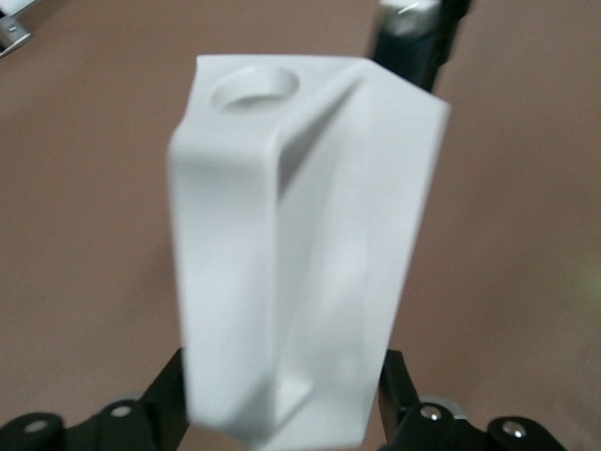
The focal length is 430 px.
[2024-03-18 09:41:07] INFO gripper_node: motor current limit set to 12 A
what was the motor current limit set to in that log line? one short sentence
the motor current limit was set to 12 A.

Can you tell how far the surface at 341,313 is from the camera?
15.4 centimeters

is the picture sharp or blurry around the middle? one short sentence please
it's blurry around the middle.

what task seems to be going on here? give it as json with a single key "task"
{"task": "holding or picking up a white object with the gripper"}

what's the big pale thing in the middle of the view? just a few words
a white block-like plastic part

